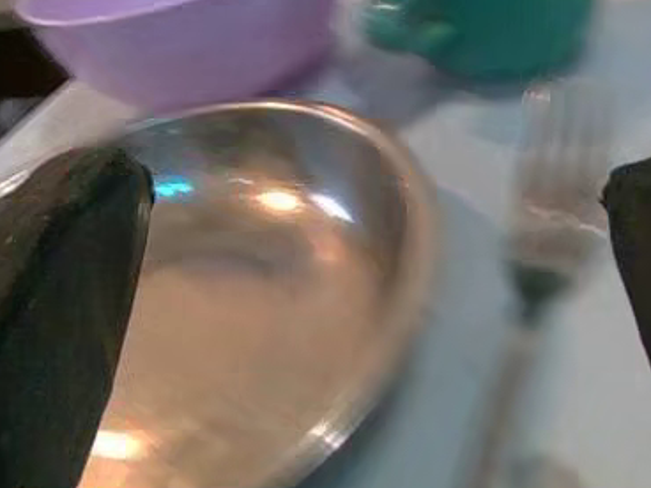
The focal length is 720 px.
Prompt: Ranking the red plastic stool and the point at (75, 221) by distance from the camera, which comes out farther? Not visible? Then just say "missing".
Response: missing

Prompt: Find the fork. Give the pixel, then the depth in mm. Not visible? Then just say "missing".
Response: (540, 228), 178 mm

Prompt: Could you tell me how far apart the point at (273, 140) and the point at (483, 39) really are? Roughly is fine.
Response: Around 72 mm.

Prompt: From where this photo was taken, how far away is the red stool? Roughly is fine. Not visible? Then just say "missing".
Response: missing

Prompt: distance from camera to the point at (114, 269)? Roughly is fine.
Response: Around 87 mm.

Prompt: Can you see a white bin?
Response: No.

